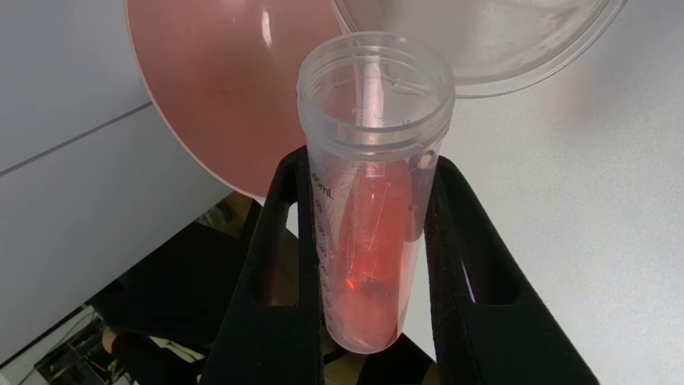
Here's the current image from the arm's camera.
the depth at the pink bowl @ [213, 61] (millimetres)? Maybe 278 mm.
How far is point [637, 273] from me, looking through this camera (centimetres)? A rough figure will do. It's 25 cm away.
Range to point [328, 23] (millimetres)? Around 254 mm.
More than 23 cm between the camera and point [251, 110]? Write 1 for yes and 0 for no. 1
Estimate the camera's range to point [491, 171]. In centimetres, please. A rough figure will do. I'd say 27 cm.
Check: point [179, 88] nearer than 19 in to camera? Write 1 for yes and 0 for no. 1
